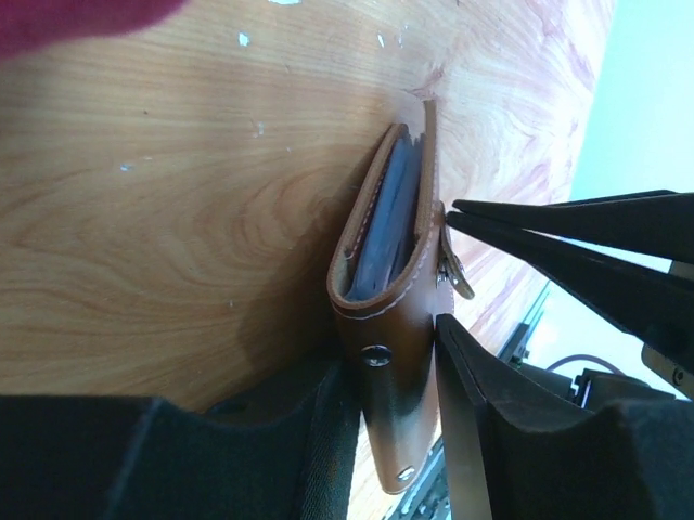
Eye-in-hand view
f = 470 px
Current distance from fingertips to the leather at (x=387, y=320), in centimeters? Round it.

The leather at (x=387, y=320) is 5 centimeters away.

